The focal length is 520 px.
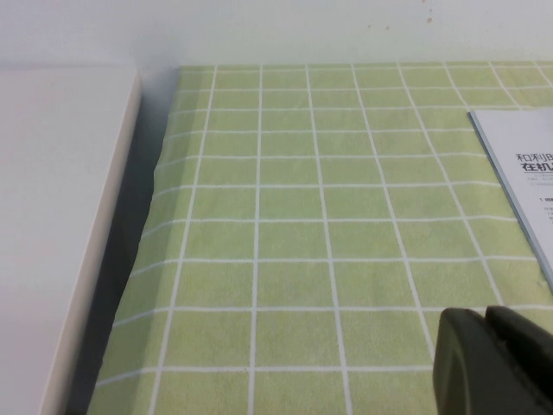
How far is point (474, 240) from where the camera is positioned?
1.213 feet

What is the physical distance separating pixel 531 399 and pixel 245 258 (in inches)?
11.43

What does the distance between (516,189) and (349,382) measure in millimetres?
223

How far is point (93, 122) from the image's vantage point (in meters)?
0.510

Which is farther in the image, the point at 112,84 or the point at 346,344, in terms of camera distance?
the point at 112,84

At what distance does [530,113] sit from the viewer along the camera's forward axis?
19.62 inches

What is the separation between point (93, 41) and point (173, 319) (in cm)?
38.9

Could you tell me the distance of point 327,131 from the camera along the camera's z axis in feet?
1.596

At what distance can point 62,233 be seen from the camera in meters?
0.389

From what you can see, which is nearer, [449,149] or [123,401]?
[123,401]

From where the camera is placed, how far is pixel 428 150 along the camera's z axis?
457 mm

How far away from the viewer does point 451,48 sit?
1.908 ft

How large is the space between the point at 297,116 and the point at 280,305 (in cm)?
23.9

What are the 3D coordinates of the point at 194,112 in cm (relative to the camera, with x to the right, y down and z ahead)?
(-7.8, -10.1, 52.0)

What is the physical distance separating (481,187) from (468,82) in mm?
185

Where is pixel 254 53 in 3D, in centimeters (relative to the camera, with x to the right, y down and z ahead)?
(-2.1, -18.1, 58.8)

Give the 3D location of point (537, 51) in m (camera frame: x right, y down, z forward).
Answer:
(0.292, -0.181, 0.582)

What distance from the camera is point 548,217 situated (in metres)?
0.385

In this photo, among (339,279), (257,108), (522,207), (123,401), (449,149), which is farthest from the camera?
(257,108)

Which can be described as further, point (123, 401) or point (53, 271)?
point (53, 271)

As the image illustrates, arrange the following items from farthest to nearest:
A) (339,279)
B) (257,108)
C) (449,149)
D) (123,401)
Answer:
(257,108)
(449,149)
(339,279)
(123,401)

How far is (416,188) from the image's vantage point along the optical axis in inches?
16.38

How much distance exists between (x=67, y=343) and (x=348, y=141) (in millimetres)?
286
